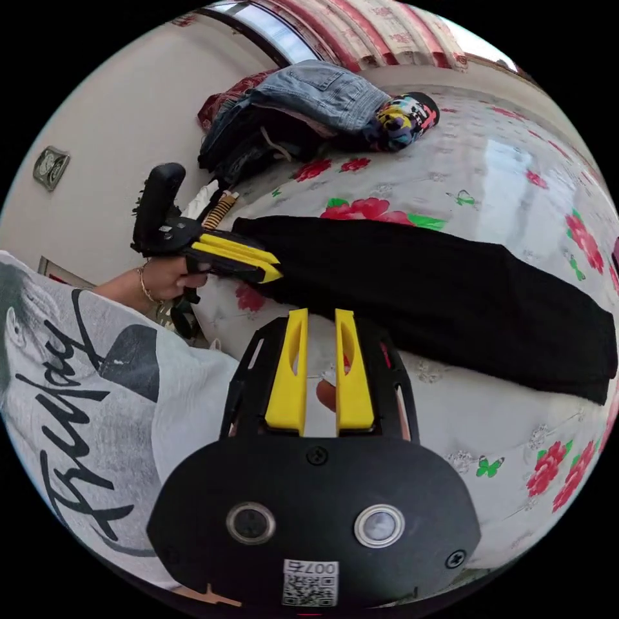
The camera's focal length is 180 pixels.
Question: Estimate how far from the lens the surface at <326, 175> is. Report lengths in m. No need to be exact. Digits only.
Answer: 0.49

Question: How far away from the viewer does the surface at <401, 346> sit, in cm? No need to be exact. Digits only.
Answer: 23

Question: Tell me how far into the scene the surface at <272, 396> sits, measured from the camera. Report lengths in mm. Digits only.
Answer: 68

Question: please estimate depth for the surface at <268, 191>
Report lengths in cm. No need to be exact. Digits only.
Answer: 66

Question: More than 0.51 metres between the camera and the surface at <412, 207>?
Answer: no

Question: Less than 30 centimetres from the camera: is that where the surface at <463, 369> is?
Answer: yes

